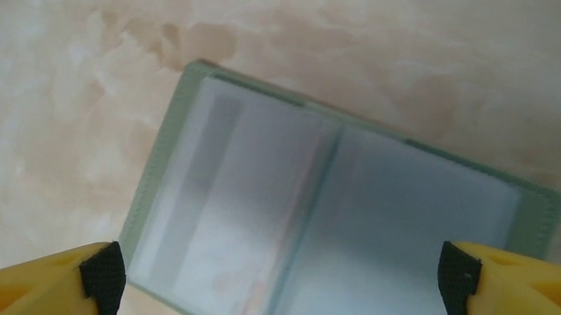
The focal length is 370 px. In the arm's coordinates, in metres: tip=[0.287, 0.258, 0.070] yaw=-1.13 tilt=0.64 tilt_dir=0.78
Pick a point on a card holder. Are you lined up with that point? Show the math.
Card holder: at (354, 212)
Going straight down, the gripper lands at: (314, 230)
Offset right in the picture ≈ 0.015 m
Offset up in the picture ≈ 0.007 m
Picture right, in the arm's axes = (cos(yaw), sin(yaw)) = (cos(-1.13), sin(-1.13)) = (0.427, -0.904)
Picture up, in the arm's axes = (-sin(yaw), cos(yaw)) = (0.904, 0.427)
Move = offset right × picture right + offset up × picture up = 0.015 × (0.427, -0.904) + 0.007 × (0.904, 0.427) = (0.013, -0.011) m
Goal = tip + move = (0.287, 0.258) + (0.013, -0.011) = (0.300, 0.247) m
Length of the move = √(0.013² + (-0.011)²) = 0.017 m
Lined up (within 0.02 m)? 0.017 < 0.02, so yes
